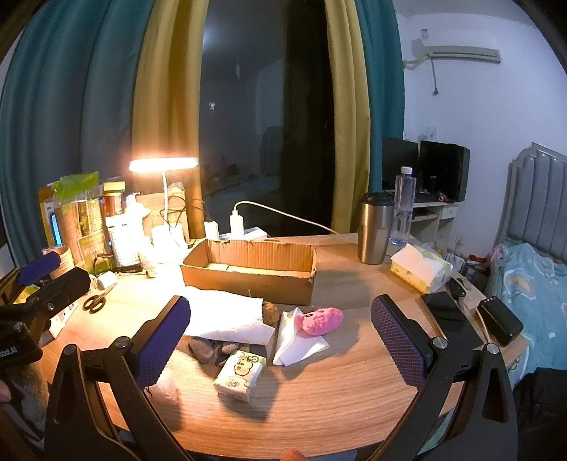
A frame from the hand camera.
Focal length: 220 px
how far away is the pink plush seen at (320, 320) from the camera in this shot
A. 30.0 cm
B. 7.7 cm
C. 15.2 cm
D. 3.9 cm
A
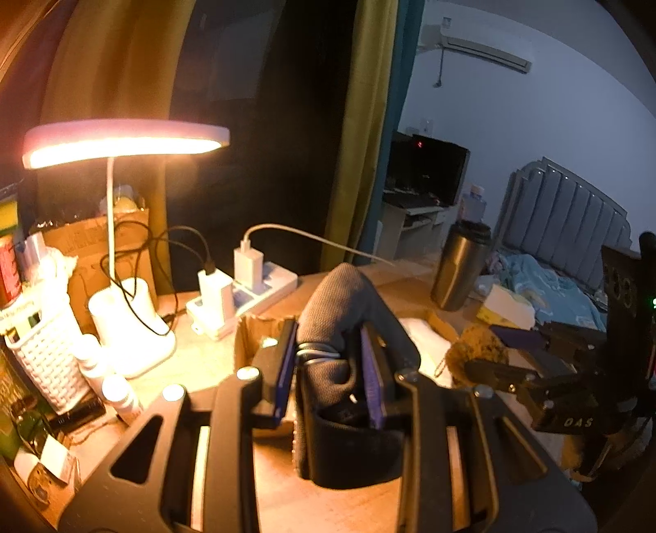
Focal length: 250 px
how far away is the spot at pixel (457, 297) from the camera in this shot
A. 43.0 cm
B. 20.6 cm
A
